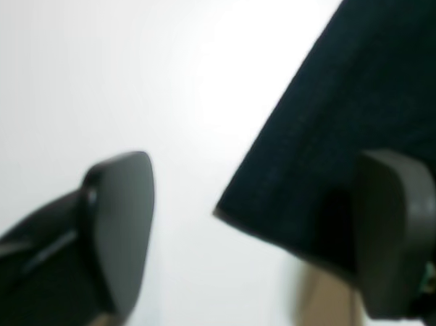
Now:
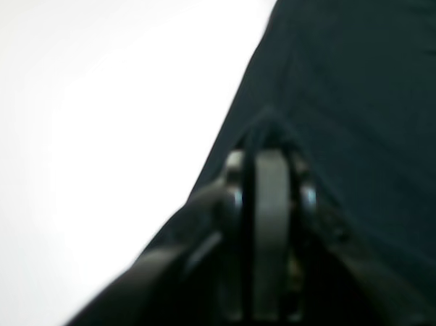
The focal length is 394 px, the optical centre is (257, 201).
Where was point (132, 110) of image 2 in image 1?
out of view
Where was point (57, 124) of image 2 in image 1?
out of view
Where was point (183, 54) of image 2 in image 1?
out of view
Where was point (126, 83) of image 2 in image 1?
out of view
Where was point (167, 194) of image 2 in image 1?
out of view
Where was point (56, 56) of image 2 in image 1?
out of view
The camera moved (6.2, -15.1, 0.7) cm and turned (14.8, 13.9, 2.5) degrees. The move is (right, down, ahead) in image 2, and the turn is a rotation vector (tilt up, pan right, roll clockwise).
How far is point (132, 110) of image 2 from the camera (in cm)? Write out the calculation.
In image 1: out of view, so can't triangulate
Depth by eye ≈ 21.0 cm
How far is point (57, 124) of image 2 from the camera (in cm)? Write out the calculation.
In image 1: out of view, so can't triangulate
Depth by eye ≈ 19.3 cm
